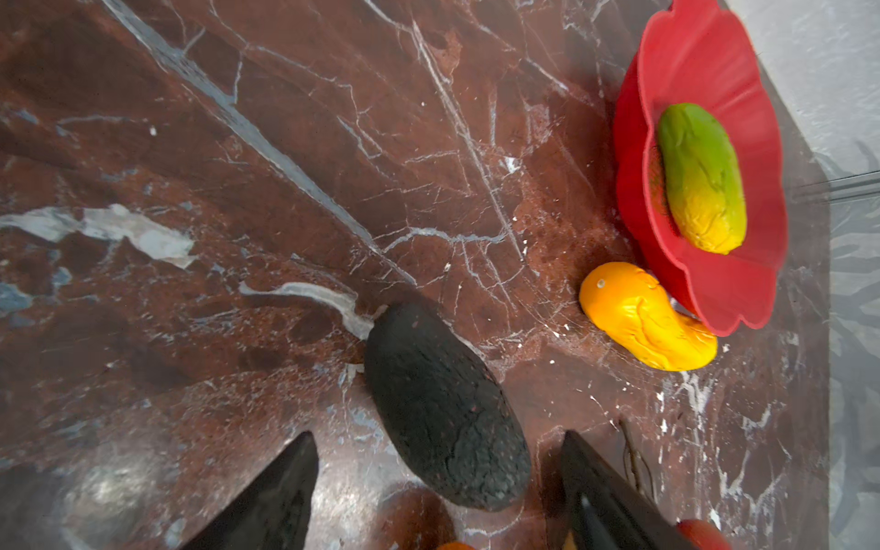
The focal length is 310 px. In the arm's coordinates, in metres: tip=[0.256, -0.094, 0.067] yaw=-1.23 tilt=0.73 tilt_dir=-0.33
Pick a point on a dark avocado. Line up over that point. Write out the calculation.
Dark avocado: at (453, 430)
Where the gripper would land: (405, 426)
Gap right in the image ~ 0.015 m
Gap up in the image ~ -0.001 m
Image right, in the arm's axes = (cos(yaw), sin(yaw)) = (cos(-1.23), sin(-1.23)) = (0.334, -0.942)
Image up, in the arm's axes = (-sin(yaw), cos(yaw)) = (0.942, 0.334)
Move = gap right * image right + gap up * image up = 0.015 * (0.334, -0.942) + (-0.001) * (0.942, 0.334) = (0.004, -0.014) m
Goal = tip + move = (0.256, -0.094) + (0.004, -0.014) = (0.260, -0.108) m
Distance to move = sqrt(0.004**2 + (-0.014)**2) = 0.015 m
Lined up to begin with (within 0.02 m)? 0.015 < 0.02, so yes
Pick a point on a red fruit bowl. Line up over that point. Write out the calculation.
Red fruit bowl: at (695, 63)
Where the gripper would land: (405, 426)
Gap right in the image ~ 0.277 m
Gap up in the image ~ 0.237 m
Image right, in the arm's axes = (cos(yaw), sin(yaw)) = (cos(-1.23), sin(-1.23)) = (0.334, -0.942)
Image up, in the arm's axes = (-sin(yaw), cos(yaw)) = (0.942, 0.334)
Move = gap right * image right + gap up * image up = 0.277 * (0.334, -0.942) + 0.237 * (0.942, 0.334) = (0.316, -0.182) m
Goal = tip + move = (0.256, -0.094) + (0.316, -0.182) = (0.572, -0.276) m
Distance to move = sqrt(0.316**2 + (-0.182)**2) = 0.365 m
Lined up to begin with (within 0.02 m)? 0.365 >= 0.02, so no
